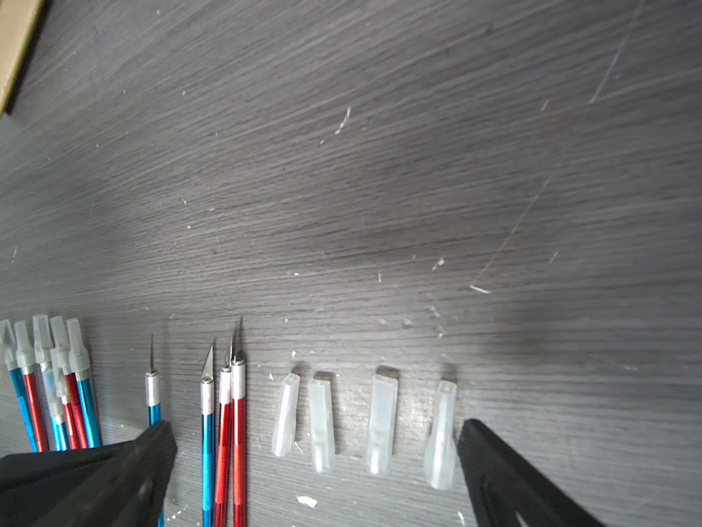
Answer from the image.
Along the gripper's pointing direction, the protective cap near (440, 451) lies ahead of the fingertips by 2 centimeters.
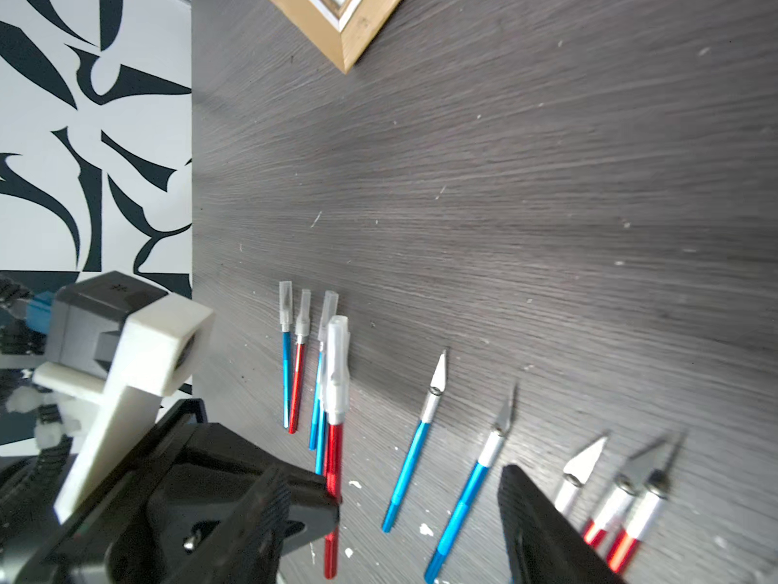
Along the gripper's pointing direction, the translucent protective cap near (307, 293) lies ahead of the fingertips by 20 centimeters.
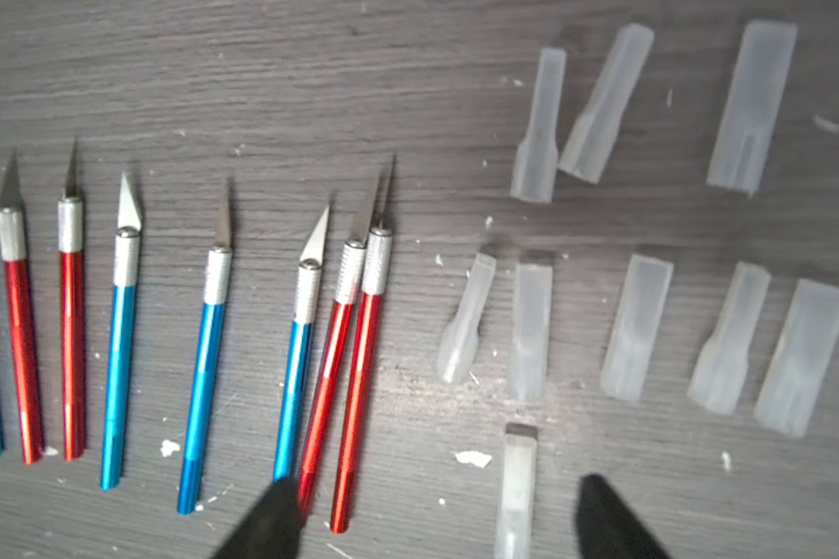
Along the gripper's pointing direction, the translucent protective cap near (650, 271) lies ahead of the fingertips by 6 centimeters.
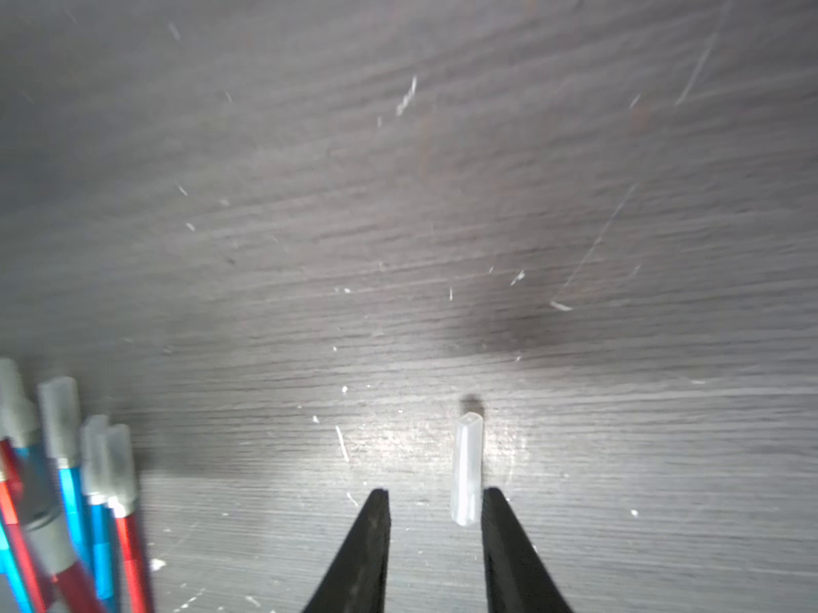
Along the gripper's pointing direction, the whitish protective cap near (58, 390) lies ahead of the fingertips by 9 centimeters.
